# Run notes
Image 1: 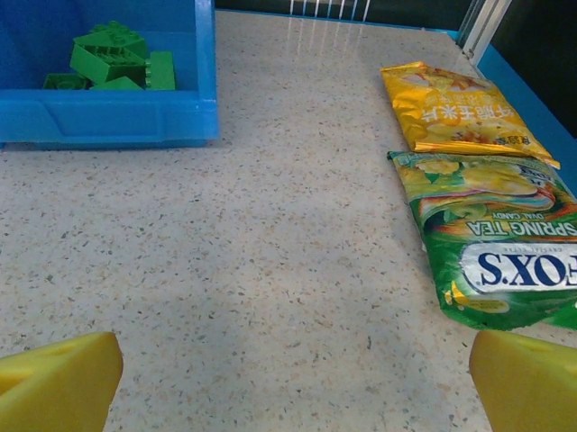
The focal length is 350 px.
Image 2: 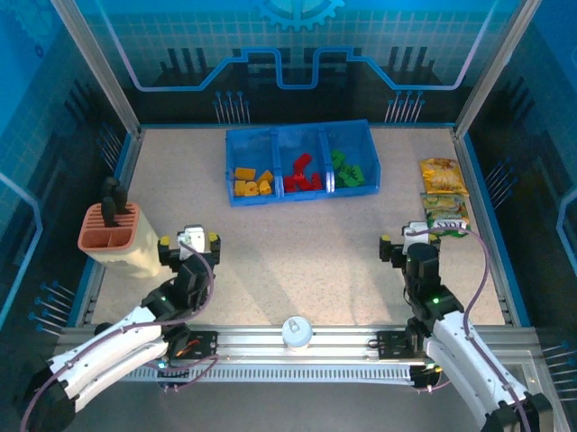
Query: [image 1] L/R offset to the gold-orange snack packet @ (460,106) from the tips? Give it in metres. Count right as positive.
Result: +0.159
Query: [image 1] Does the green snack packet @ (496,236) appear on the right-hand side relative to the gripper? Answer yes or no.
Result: Yes
